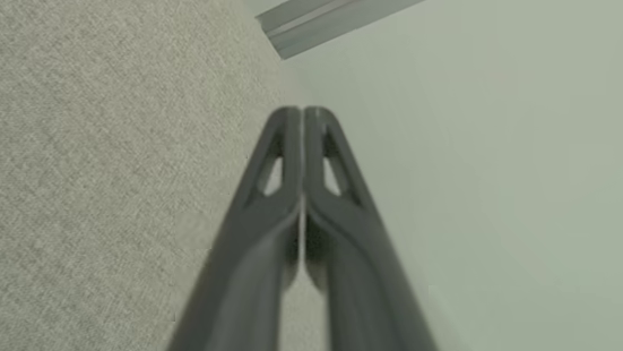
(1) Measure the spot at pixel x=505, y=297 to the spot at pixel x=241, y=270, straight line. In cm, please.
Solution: 115.2 centimeters.
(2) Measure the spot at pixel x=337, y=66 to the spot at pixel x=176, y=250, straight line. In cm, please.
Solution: 60.0 centimeters.
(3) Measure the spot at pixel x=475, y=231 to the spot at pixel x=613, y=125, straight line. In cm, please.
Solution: 29.5 centimeters.
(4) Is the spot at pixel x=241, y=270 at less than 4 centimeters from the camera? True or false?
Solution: False.
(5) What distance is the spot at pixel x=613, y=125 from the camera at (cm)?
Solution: 84.4 centimeters.
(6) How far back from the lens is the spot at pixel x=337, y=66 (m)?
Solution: 0.813 meters.
